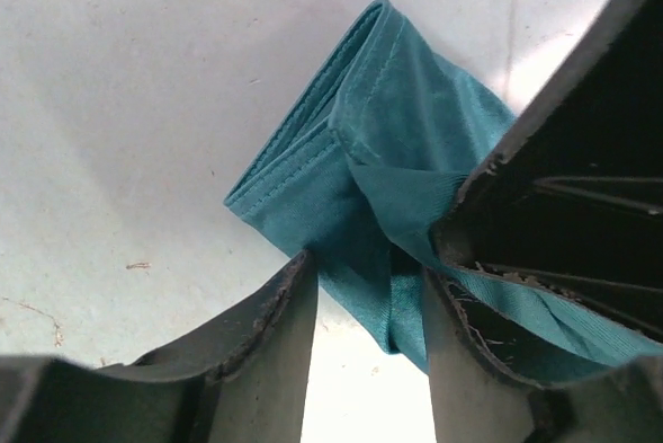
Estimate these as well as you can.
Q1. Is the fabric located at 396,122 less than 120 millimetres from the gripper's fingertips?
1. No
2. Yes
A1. 2

